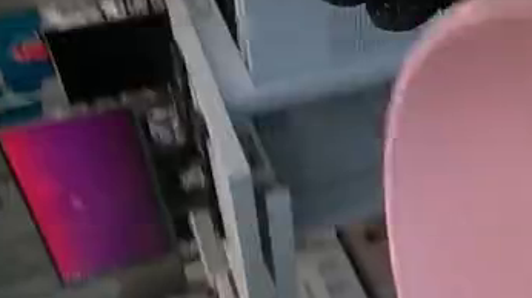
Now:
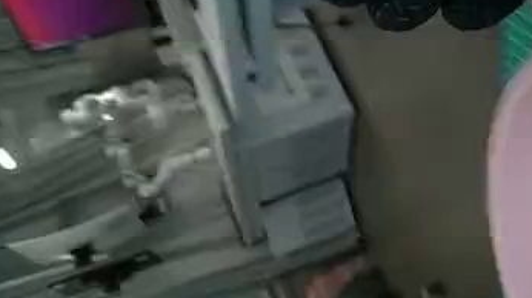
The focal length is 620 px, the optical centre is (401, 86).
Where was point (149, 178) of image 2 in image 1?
out of view
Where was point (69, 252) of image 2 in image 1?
out of view
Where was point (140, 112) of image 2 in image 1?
out of view
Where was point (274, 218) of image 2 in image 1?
out of view
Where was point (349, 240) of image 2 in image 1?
out of view
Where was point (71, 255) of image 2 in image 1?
out of view
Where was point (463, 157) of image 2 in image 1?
out of view
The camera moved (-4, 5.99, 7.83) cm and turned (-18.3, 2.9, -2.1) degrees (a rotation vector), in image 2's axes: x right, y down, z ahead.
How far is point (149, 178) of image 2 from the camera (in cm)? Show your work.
Match in image 1: out of view, so can't triangulate
Depth ≈ 425.9 cm
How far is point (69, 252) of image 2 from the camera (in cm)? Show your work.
Match in image 1: out of view, so can't triangulate
Depth ≈ 325.9 cm
